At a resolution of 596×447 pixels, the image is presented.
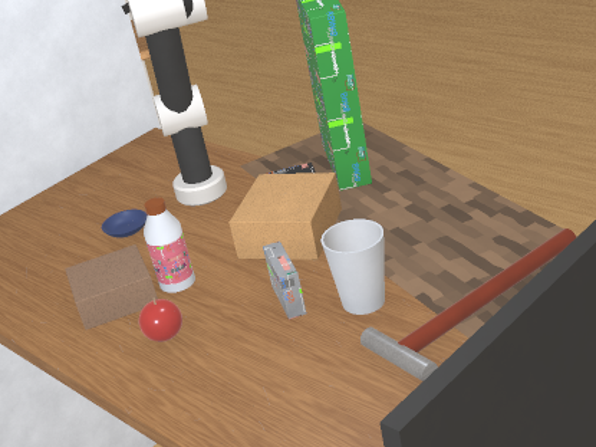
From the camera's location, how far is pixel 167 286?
4.625 feet

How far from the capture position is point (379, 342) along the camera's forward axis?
3.890ft

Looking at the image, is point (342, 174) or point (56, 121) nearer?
point (342, 174)

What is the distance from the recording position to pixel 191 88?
155.7 centimetres

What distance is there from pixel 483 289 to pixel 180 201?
61.4 centimetres

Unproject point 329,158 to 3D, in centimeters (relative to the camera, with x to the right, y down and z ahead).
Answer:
(5.5, -11.3, 165.7)

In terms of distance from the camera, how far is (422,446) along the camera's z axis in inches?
31.27

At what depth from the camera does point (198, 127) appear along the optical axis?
1.60 meters

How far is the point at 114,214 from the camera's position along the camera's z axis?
63.76 inches

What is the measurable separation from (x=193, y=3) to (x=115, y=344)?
596 mm

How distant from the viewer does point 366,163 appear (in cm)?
156.9

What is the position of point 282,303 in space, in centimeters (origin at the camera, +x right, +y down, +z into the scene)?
(-2.2, 11.3, 132.3)

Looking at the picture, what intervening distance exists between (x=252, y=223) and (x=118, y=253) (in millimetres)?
213

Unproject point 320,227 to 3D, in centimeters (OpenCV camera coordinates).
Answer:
(3.5, 0.7, 143.1)

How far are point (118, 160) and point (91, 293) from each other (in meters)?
0.55

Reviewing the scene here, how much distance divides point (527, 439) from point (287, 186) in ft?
2.17

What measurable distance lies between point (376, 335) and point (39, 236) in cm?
72.1

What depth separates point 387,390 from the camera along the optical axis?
114.5 centimetres

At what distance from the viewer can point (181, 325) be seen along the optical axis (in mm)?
1307
